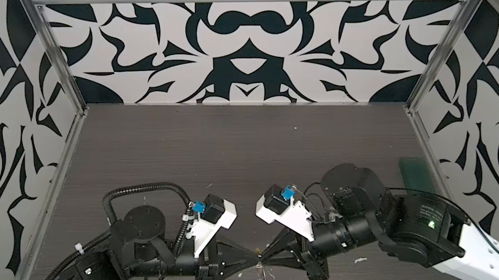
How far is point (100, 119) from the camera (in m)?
1.235
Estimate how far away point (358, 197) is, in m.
0.453
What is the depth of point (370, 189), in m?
0.447
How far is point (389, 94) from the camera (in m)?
1.246
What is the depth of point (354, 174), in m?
0.454
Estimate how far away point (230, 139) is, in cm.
114.9
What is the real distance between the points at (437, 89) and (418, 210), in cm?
87.0
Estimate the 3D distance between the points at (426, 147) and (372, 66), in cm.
33.1
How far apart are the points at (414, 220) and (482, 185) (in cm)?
68.2
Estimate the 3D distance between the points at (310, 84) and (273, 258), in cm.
77.4
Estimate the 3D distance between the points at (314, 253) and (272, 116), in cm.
78.2
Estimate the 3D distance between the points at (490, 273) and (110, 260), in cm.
50.0
